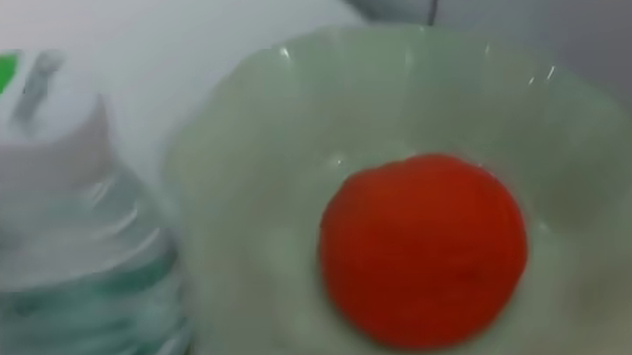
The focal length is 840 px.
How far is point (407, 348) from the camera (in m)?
0.341
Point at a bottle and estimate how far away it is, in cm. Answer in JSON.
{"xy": [74, 290], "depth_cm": 22.0}
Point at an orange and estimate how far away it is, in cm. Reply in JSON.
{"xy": [425, 248], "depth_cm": 31.7}
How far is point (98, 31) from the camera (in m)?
0.458
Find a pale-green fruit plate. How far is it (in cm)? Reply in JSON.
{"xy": [614, 151], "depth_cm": 38.0}
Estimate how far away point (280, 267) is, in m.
0.366
